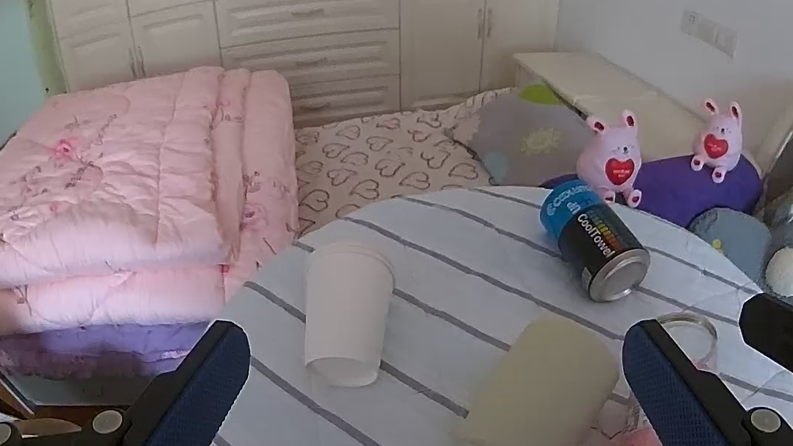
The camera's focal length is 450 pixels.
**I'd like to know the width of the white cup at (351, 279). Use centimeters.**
5.9cm.

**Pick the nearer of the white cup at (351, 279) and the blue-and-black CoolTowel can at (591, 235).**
The white cup.

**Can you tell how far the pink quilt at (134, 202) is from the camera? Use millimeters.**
757mm.

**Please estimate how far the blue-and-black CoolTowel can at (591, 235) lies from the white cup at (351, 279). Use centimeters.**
20.8cm.

